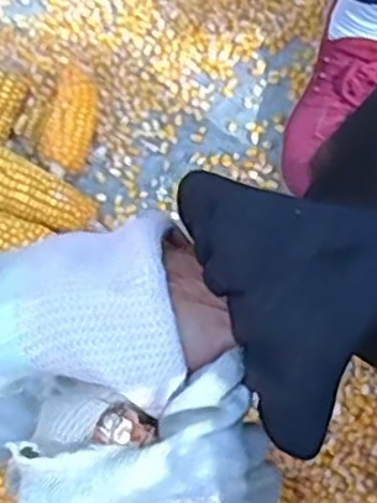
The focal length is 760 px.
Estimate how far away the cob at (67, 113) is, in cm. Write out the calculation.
Opposite edges: (87, 75), (52, 170)
Actual size ≈ 9.6 cm
Size in the image = √((87 − 52)² + (170 − 75)²) = 101 px
Depth = focal length × actual size ÷ size in the image = 760 × 9.6 ÷ 101 = 72.2 cm
